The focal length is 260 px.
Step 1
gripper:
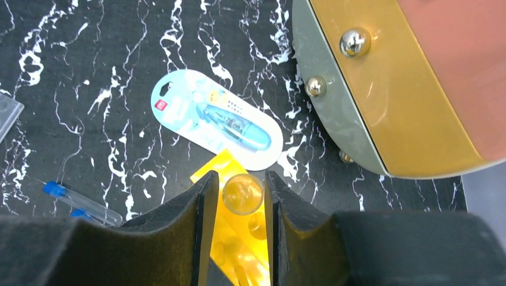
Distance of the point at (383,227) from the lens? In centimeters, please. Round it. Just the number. 3
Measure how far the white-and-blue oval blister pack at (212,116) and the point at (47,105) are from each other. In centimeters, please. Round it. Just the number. 18
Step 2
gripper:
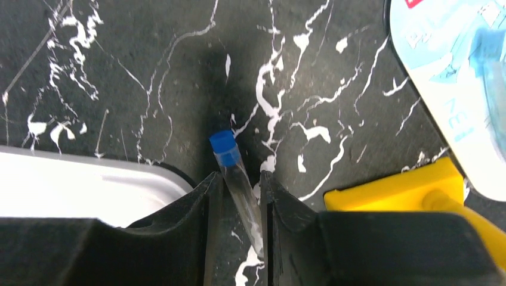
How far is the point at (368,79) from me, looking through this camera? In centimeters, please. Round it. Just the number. 14
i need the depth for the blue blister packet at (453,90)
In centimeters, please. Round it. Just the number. 14
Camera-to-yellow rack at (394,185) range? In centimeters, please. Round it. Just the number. 15
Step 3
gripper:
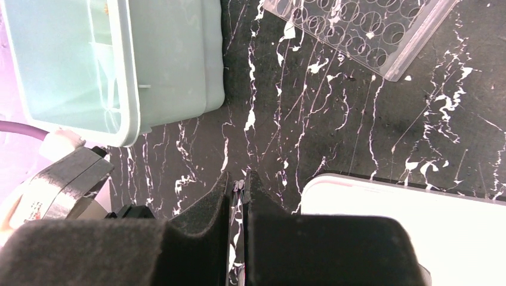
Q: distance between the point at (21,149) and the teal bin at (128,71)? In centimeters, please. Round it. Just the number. 47
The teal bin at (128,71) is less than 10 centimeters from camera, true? no
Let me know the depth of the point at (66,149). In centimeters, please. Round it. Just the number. 16
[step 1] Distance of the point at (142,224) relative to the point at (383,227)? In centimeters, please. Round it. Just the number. 6
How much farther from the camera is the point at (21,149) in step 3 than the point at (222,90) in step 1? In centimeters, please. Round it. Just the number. 18
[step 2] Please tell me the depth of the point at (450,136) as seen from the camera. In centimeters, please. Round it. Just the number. 15
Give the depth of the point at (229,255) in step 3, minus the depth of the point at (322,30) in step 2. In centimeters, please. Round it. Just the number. -4
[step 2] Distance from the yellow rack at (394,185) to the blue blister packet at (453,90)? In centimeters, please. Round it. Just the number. 6
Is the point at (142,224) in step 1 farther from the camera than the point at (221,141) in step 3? no
